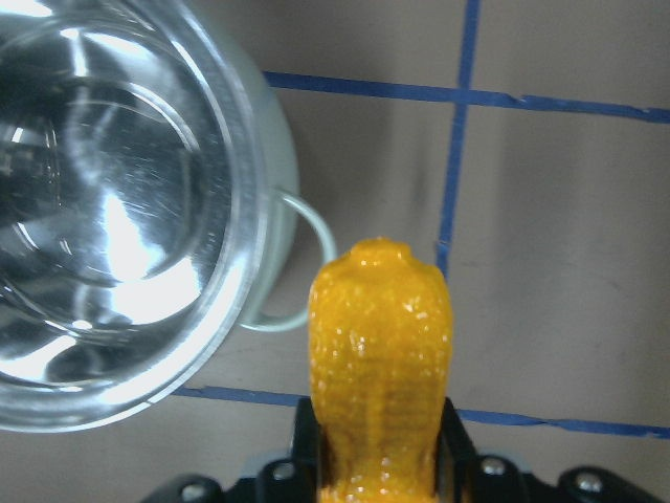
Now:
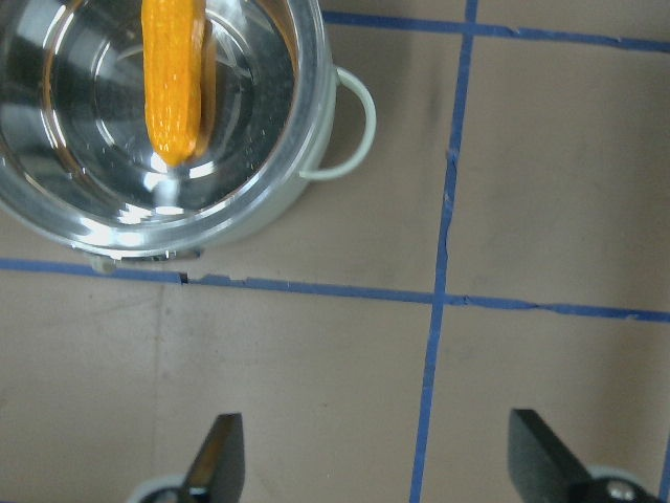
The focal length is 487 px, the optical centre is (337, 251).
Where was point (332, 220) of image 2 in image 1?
hidden
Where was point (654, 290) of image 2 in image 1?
out of view
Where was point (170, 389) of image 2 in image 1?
out of view
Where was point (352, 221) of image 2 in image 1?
hidden
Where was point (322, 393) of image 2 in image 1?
out of view
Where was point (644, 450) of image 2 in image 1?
out of view
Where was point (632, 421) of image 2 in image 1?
out of view
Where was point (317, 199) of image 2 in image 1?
hidden
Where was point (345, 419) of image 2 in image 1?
out of view
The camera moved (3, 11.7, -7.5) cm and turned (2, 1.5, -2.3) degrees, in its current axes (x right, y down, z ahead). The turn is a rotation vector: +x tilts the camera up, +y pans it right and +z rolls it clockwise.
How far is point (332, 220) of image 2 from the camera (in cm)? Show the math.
In image 1: hidden, so can't triangulate
Depth by eye: about 43.2 cm
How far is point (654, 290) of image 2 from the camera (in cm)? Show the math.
In image 1: out of view, so can't triangulate
Depth by eye: about 43.8 cm
